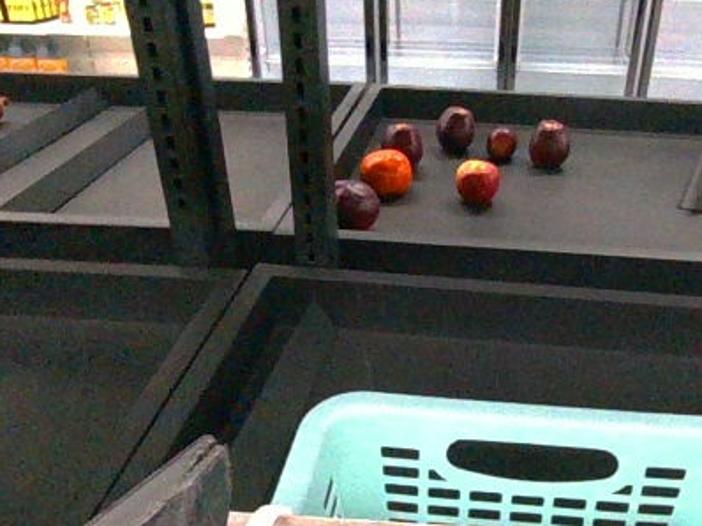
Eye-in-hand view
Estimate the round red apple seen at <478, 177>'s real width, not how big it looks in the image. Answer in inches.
approximately 3.0 inches

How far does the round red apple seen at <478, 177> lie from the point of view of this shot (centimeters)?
approximately 119.9 centimeters

